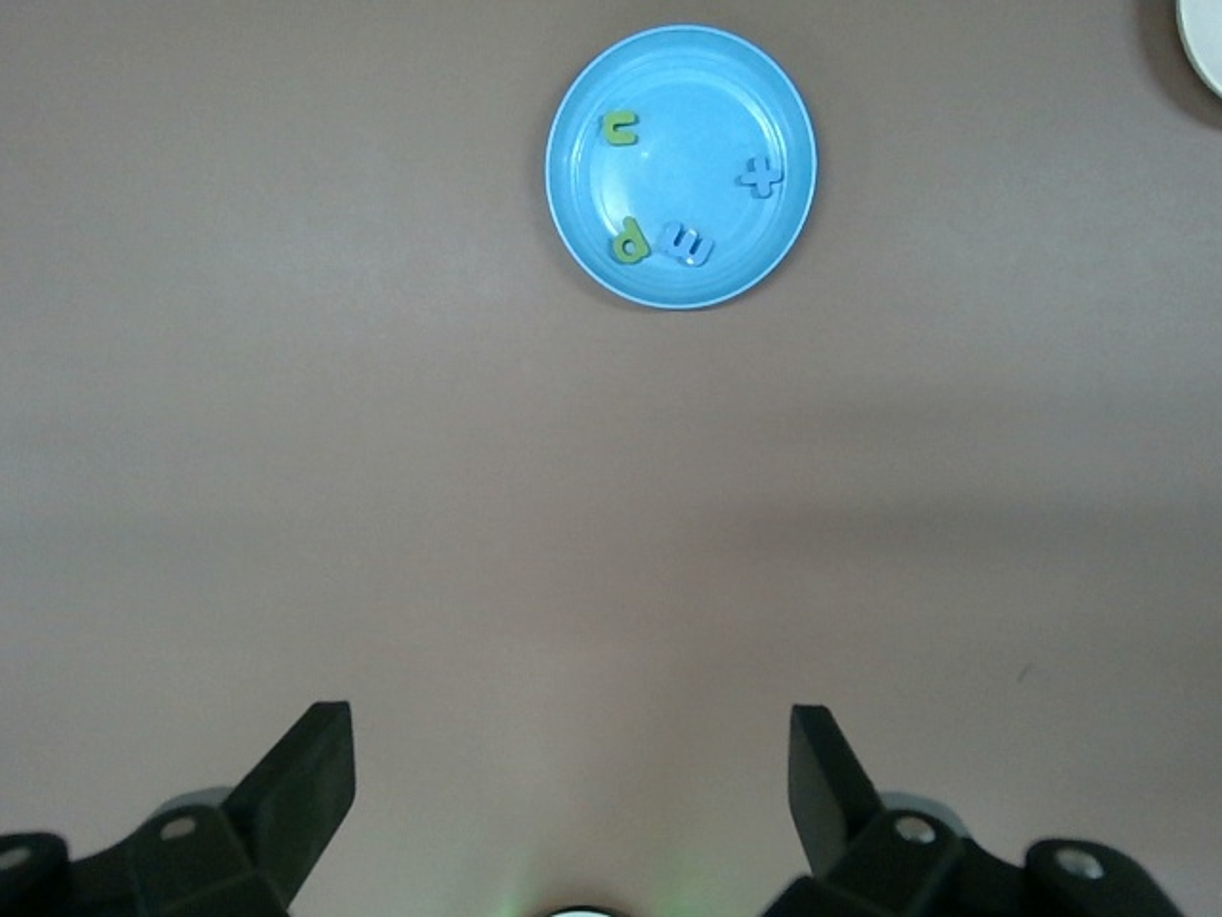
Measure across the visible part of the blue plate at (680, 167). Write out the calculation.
True size ≈ 19.8 cm
Edges: (547, 167), (816, 167)
Size in the image = 816 - 547 = 269 px
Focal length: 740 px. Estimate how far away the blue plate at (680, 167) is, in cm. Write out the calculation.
Depth = focal length * true size / size in the image = 740 * 19.8 / 269 = 54.5 cm
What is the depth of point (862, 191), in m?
0.564
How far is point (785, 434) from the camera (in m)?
0.602
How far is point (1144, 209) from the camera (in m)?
0.557
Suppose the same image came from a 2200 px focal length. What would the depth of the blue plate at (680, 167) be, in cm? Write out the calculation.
Depth = focal length * true size / size in the image = 2200 * 19.8 / 269 = 161.9 cm
